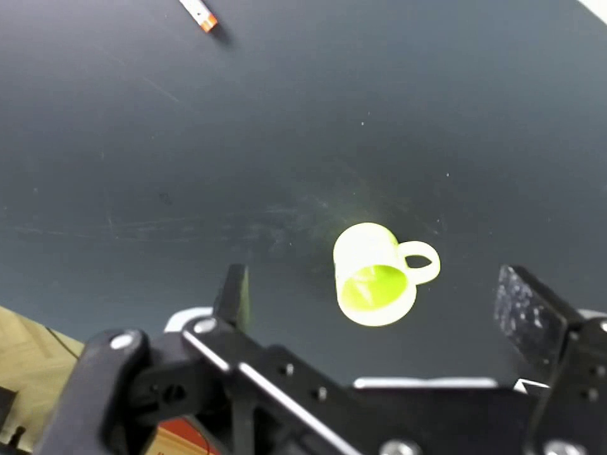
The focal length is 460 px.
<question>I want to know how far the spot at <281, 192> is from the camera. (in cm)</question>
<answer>The depth is 57.0 centimeters.</answer>
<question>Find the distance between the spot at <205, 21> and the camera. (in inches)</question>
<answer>Maybe 18.3 inches.</answer>
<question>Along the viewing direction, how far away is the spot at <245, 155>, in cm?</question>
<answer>I'd estimate 54.8 centimeters.</answer>
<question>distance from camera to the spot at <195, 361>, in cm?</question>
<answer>Estimated at 10.7 centimeters.</answer>
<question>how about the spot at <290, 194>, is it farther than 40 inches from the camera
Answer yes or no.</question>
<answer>no</answer>
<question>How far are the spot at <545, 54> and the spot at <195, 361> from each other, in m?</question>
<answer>0.526 meters or so.</answer>
